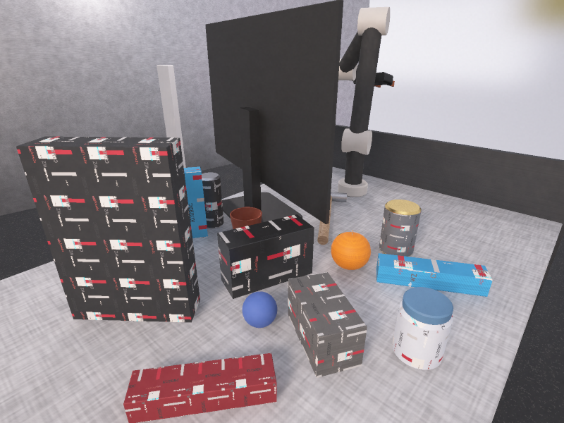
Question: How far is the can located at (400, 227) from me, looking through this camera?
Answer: Its depth is about 27.9 in.

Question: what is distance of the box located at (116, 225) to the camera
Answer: About 19.4 in from the camera.

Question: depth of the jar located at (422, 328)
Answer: I'd estimate 17.7 in.

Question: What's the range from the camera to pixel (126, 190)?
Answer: The depth is 18.5 in.

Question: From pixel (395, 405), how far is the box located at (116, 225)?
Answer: It comes to 17.6 in.

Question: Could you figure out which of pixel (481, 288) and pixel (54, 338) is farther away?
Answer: Farther: pixel (481, 288)

